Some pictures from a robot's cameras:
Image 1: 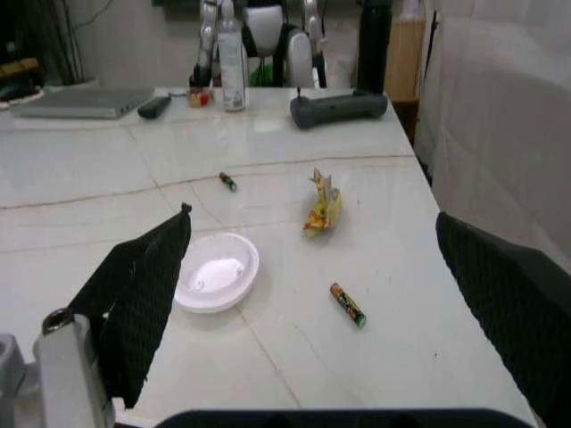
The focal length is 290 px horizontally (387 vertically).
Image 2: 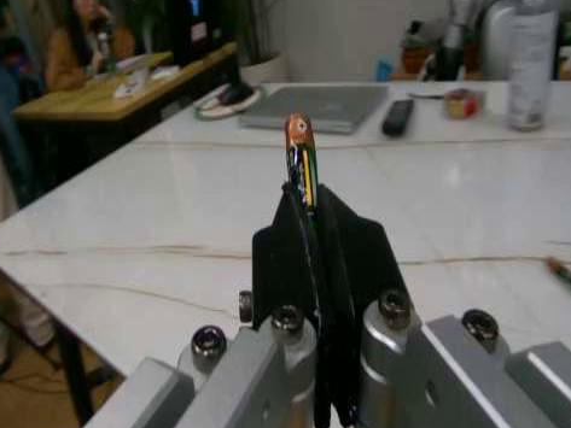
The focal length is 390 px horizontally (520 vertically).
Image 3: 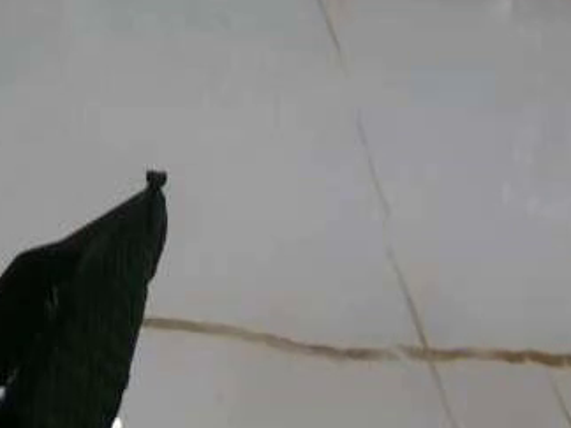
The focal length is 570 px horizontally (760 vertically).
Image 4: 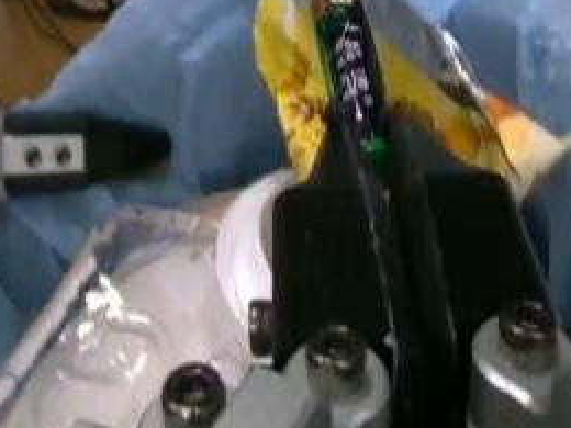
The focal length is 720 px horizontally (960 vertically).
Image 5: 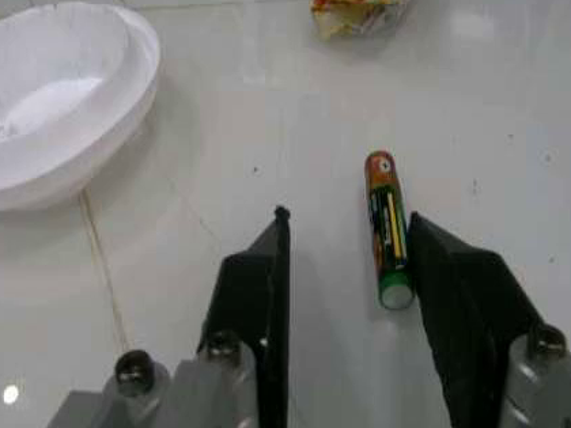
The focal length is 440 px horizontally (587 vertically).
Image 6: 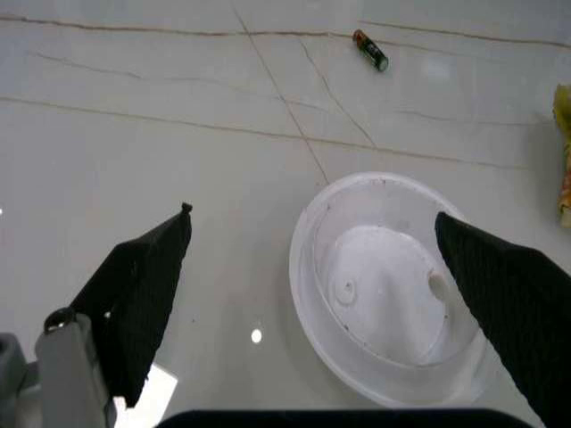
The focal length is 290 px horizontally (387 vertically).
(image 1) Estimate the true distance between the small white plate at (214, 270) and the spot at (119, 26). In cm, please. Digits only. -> 286.4
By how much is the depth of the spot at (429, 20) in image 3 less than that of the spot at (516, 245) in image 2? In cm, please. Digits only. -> 7.2
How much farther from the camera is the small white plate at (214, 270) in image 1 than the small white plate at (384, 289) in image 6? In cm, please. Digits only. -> 17.8
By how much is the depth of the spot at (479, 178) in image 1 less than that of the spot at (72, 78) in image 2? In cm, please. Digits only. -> 82.5
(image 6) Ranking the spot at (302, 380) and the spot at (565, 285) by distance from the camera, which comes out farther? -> spot at (302, 380)
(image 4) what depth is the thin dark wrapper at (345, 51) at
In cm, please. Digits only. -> 14.8
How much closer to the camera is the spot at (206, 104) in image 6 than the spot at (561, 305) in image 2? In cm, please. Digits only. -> 16.6
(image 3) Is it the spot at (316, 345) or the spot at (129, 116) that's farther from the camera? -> spot at (129, 116)
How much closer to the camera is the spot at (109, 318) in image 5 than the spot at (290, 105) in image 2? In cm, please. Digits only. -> 79.4
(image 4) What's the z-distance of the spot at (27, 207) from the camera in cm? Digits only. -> 28.0
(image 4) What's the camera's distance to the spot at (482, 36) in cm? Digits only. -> 19.5
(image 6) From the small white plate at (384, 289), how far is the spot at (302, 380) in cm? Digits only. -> 5.3
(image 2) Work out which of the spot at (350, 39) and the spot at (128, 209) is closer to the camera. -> spot at (128, 209)
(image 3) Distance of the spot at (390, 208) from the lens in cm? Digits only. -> 28.1
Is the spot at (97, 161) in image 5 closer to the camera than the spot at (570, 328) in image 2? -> Yes
